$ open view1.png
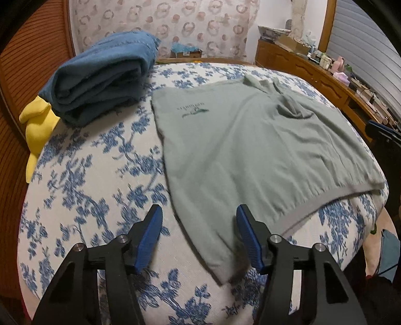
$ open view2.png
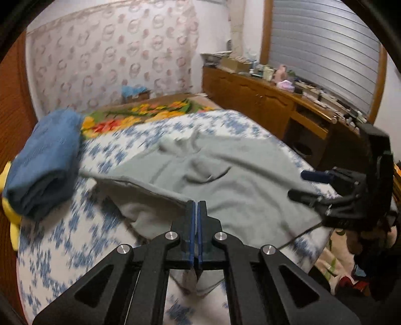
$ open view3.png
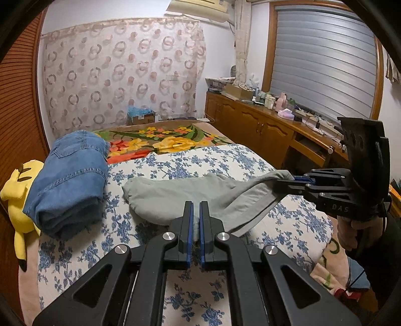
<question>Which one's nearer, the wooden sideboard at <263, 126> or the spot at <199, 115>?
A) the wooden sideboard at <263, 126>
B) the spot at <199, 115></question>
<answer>A</answer>
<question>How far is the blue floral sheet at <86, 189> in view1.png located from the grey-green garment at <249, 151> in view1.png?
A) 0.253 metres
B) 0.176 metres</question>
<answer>B</answer>
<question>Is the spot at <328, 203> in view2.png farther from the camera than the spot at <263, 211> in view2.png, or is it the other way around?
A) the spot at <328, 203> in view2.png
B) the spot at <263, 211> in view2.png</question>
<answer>B</answer>
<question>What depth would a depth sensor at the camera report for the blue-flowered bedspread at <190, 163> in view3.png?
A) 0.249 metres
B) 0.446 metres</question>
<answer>B</answer>
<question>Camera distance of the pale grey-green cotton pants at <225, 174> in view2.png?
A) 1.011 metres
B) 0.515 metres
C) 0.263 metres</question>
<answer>C</answer>
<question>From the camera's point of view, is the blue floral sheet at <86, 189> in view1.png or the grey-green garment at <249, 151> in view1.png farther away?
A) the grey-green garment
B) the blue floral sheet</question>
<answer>A</answer>
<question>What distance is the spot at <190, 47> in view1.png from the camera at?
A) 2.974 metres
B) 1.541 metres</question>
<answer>B</answer>
